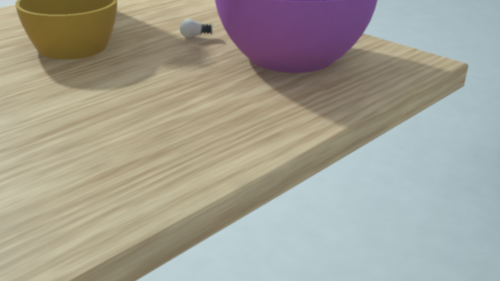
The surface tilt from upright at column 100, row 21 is 11 deg.
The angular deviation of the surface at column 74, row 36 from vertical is 16 deg.
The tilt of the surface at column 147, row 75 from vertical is 90 deg.
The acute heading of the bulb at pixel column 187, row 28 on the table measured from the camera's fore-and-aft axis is 88 deg.
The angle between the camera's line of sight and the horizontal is 29 deg.
